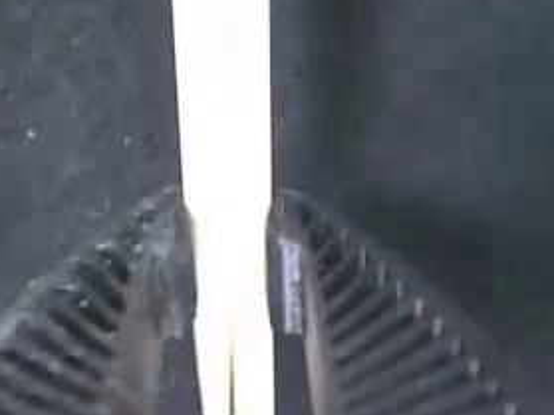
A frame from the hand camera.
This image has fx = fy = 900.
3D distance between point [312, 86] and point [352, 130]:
1 centimetre
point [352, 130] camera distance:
15 centimetres
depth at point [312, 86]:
15 centimetres
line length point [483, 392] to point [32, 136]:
9 centimetres
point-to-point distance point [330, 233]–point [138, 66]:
5 centimetres
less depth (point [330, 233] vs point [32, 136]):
Point [330, 233]
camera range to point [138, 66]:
14 centimetres
